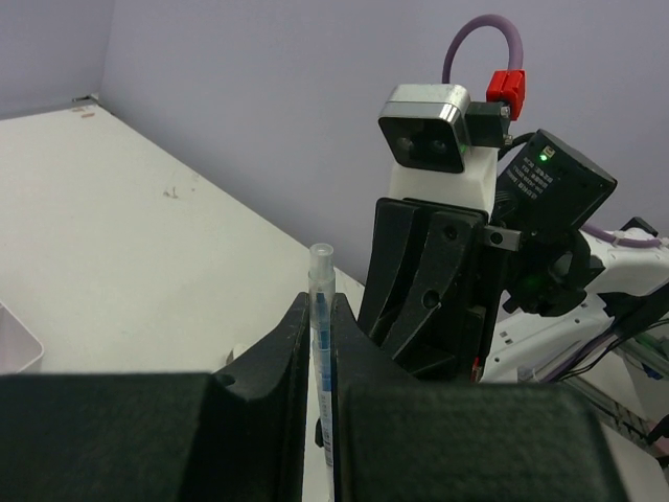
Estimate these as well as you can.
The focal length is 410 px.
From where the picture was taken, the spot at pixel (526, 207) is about 25.2 centimetres away.
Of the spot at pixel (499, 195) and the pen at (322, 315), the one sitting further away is the spot at pixel (499, 195).
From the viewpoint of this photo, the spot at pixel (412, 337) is 19.1 centimetres away.
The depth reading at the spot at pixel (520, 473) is 3.1 centimetres.
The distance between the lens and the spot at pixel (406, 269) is 21.0 centimetres.
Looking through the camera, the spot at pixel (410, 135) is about 20.1 centimetres away.
